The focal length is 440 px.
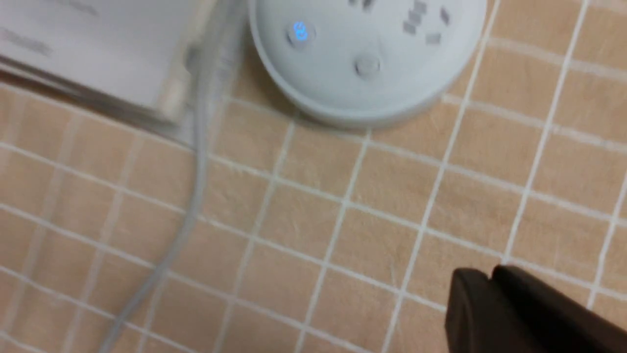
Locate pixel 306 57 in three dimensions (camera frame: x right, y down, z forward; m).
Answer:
(-0.009, -0.074, 0.258)

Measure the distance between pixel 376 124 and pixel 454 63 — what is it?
2.17 inches

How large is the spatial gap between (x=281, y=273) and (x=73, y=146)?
16.8cm

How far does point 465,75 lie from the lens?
277 mm

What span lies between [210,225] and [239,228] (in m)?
0.02

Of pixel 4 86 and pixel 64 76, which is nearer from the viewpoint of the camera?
pixel 64 76

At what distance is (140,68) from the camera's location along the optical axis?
0.27m

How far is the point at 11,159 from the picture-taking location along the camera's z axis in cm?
31.0

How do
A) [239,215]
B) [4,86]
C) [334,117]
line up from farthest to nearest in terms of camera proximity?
[4,86] → [239,215] → [334,117]

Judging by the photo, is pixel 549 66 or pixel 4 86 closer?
pixel 549 66

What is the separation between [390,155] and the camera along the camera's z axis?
0.911 feet

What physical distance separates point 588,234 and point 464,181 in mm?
75

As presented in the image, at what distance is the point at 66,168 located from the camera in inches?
11.96

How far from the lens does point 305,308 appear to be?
27.4cm

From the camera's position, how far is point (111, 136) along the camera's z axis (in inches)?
11.89

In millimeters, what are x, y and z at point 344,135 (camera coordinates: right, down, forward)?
(14, -31, 282)

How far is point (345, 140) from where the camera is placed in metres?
0.28

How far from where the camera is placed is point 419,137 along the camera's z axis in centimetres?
27.7

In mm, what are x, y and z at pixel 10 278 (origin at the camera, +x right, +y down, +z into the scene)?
(-211, 63, 300)

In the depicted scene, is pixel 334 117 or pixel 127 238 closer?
pixel 334 117

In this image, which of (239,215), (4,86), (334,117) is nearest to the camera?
(334,117)

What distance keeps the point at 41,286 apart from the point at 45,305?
1.3 centimetres

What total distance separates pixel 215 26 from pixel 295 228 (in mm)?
137
